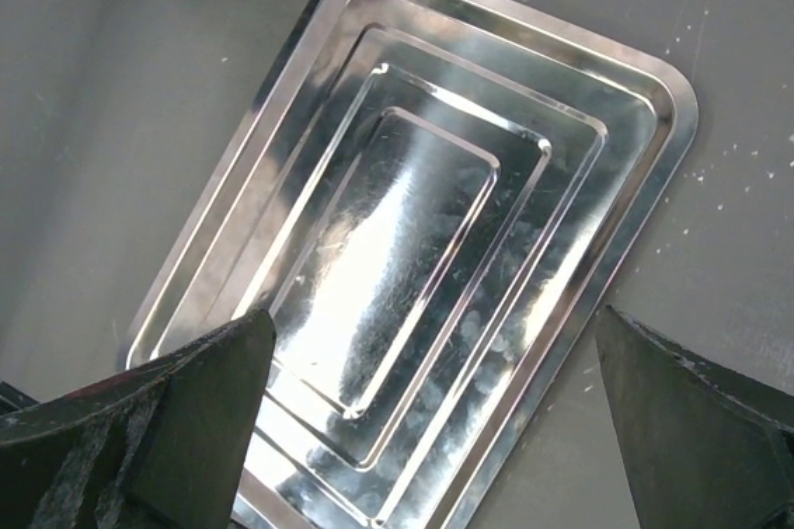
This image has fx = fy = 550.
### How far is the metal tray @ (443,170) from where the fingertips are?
194 mm

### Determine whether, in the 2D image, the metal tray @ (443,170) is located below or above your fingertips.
above

